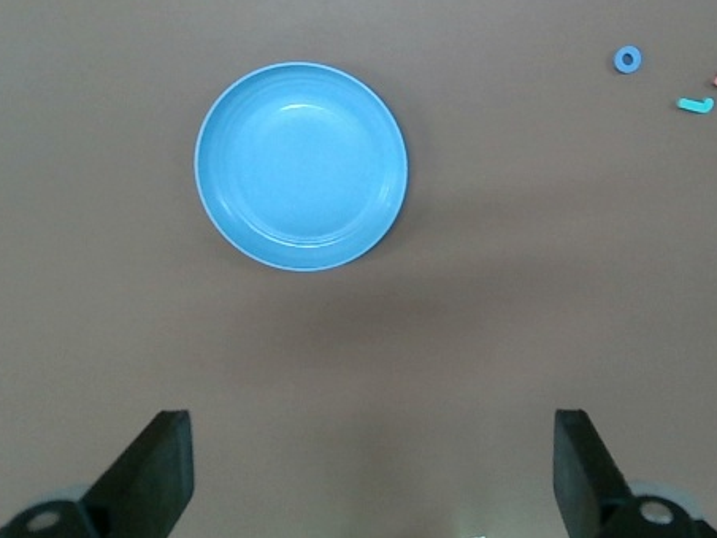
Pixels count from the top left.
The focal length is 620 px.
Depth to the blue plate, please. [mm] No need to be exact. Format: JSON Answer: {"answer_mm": 589}
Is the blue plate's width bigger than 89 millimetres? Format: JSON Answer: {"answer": true}
